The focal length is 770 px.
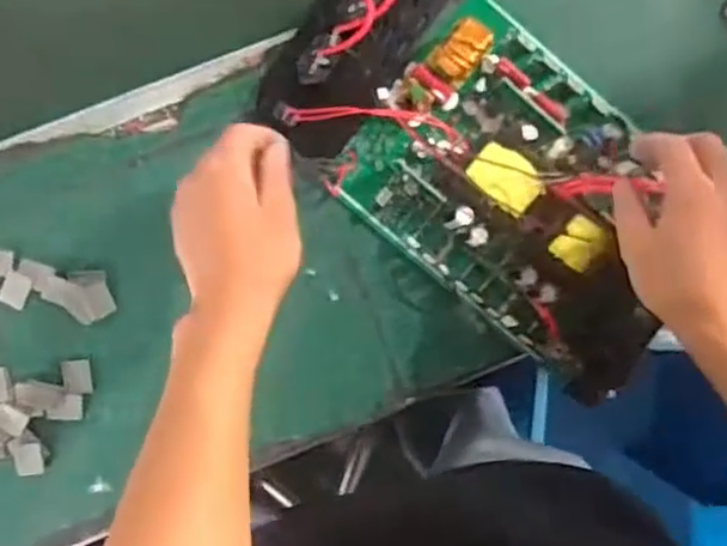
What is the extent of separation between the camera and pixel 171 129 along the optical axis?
560mm

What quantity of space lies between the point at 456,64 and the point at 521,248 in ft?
0.471

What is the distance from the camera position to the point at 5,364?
55.6cm

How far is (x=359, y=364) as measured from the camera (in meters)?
0.589

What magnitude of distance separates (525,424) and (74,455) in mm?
651

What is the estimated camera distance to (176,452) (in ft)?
1.217

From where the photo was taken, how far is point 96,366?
56.7cm

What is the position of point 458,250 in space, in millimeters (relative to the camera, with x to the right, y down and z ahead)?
(72, -16, 581)

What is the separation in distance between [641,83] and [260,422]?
40.5 cm

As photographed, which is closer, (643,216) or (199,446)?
(199,446)

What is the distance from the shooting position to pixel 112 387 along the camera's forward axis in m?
0.568

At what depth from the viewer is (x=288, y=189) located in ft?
1.599

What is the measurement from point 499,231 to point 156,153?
0.846 ft

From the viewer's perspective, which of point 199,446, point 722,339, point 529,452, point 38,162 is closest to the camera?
point 199,446

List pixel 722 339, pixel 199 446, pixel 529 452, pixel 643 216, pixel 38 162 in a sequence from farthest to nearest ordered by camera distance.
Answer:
pixel 529 452, pixel 38 162, pixel 643 216, pixel 722 339, pixel 199 446

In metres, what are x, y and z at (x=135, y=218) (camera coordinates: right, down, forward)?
(-0.162, -0.038, 0.558)

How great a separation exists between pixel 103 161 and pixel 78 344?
133 millimetres

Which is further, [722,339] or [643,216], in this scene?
[643,216]

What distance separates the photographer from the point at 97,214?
0.556 metres

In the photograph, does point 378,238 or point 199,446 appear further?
point 378,238

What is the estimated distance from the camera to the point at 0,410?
552 millimetres

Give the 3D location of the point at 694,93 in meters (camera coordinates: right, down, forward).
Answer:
(0.268, -0.144, 0.623)

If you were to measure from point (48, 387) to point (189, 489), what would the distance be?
25.2 cm
